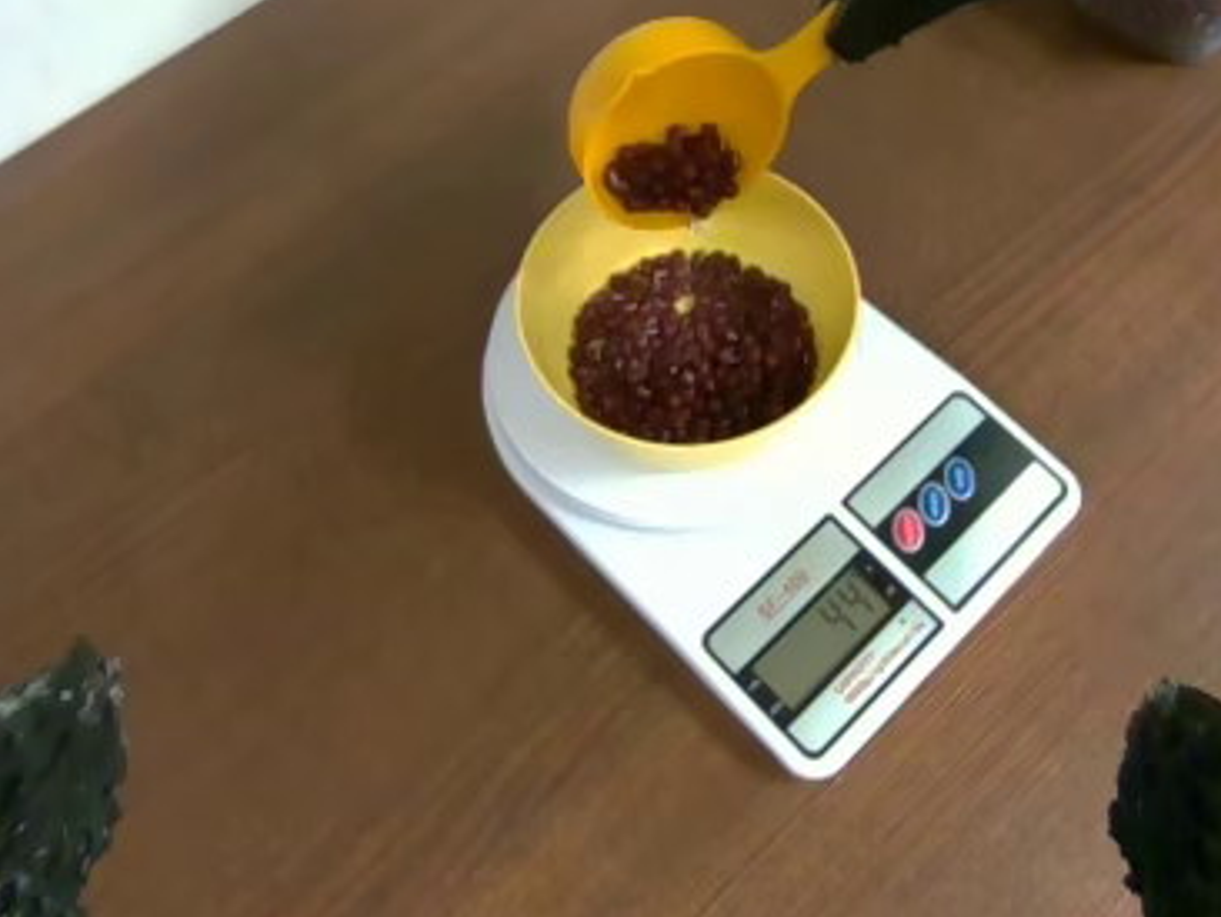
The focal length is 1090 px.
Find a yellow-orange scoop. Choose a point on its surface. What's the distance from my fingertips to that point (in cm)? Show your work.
Where the fingertips would meet: pixel (629, 735), depth ≈ 9.5 cm
Yellow-orange scoop: pixel (678, 71), depth ≈ 30.3 cm
Forward = object depth − fingertip depth = 30.3 − 9.5 = 20.8 cm
Right of the fingertips ≈ 1.2 cm
Down from the fingertips ≈ -11.2 cm
Total distance = √(forward² + right² + down²) = √(20.8² + 1.2² + (-11.2)²) = 23.7 cm
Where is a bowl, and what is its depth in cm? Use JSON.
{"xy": [765, 228], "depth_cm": 41.2}
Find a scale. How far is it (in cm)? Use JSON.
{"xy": [819, 561], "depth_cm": 39.0}
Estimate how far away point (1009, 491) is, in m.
0.403
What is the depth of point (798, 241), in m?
0.404
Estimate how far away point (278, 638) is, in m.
0.412
